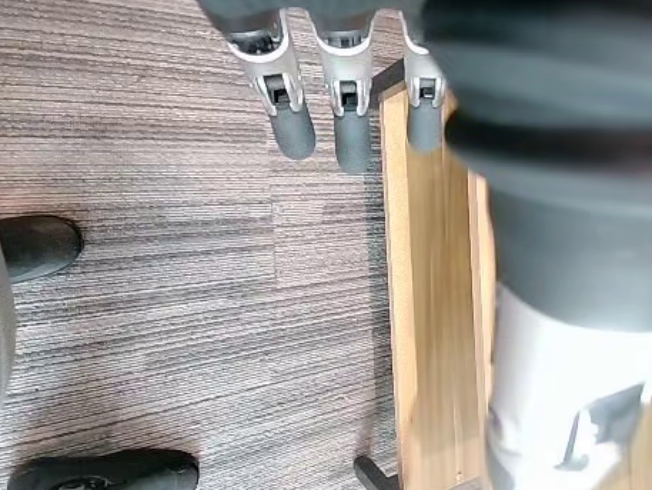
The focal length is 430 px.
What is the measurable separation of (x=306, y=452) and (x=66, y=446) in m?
0.28

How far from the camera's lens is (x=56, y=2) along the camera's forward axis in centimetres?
47.6

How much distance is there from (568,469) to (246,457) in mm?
595

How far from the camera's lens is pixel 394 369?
0.56m

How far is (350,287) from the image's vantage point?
2.049ft

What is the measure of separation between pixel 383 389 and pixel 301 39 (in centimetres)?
51.5

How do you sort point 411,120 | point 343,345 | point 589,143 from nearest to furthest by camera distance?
point 589,143 → point 411,120 → point 343,345

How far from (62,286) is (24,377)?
10.1 cm

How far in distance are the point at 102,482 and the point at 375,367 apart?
1.164 ft

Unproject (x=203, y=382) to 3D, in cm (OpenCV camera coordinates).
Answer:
(-15.0, 16.9, 56.4)

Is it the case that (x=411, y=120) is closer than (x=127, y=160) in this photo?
Yes

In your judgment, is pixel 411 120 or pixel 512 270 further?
pixel 411 120

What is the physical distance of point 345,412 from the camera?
2.099 ft

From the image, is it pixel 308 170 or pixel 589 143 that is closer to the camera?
pixel 589 143

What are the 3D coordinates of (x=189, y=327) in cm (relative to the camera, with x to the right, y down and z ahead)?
(-16.4, 9.9, 55.1)

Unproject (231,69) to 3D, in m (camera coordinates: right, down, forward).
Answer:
(-0.115, -0.218, 0.539)

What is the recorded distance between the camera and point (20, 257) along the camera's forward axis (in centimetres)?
43.8

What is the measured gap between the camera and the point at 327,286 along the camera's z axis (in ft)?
2.01

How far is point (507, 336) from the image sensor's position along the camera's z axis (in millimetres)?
63

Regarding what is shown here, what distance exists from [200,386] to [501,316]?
21.87 inches

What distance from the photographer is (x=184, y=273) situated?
543mm

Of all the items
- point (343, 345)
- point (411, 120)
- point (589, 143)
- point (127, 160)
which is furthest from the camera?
point (343, 345)

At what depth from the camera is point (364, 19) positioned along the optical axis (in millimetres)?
102
